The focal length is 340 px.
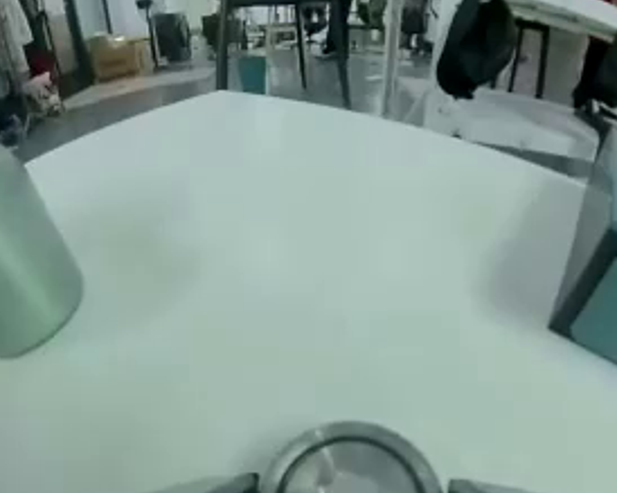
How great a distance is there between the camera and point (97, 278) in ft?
0.71

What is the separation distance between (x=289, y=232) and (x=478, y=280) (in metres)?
0.13

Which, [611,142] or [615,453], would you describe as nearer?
[615,453]

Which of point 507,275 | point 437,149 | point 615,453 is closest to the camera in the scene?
point 615,453

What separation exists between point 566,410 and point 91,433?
0.725 feet

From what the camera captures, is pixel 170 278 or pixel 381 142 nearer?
pixel 170 278

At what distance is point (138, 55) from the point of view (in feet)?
13.69

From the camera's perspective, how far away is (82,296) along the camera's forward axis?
199mm

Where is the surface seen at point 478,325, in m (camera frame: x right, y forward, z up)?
(0.091, 0.162, -0.040)

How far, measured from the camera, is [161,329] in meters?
0.18

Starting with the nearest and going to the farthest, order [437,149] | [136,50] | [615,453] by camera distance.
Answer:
[615,453] → [437,149] → [136,50]

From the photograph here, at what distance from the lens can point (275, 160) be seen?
0.35 metres

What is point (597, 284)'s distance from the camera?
0.398ft

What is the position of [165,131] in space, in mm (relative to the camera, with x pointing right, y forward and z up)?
(-200, 467, 164)

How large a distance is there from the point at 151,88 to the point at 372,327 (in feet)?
12.84

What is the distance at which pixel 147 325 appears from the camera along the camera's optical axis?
179 mm

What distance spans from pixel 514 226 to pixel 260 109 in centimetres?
41.2

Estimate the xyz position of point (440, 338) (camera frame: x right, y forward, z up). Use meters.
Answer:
(0.066, 0.157, -0.046)

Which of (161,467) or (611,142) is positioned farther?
(611,142)

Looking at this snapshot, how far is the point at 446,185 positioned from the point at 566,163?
87.5cm

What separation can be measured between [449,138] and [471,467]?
1.266ft

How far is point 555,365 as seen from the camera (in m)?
0.14

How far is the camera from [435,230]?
0.24 meters
